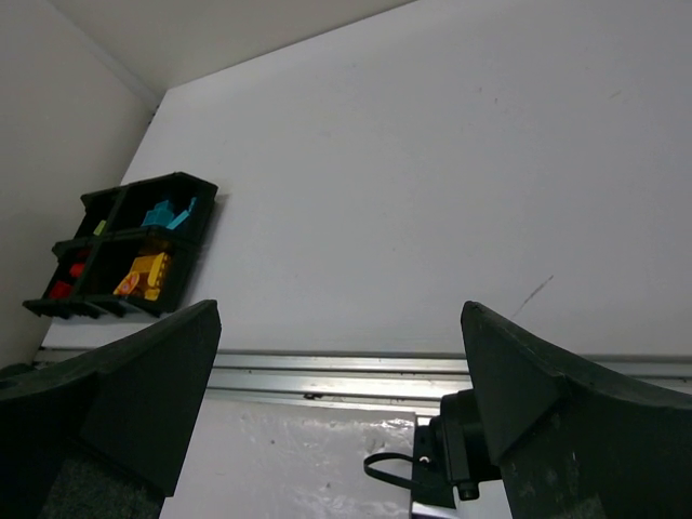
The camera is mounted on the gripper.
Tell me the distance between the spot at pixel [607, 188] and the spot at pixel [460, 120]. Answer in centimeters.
22.9
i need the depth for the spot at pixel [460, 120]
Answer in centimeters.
61.7
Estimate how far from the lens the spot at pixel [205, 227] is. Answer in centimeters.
75.0
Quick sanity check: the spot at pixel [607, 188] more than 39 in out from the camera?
no
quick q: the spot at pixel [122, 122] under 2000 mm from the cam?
yes
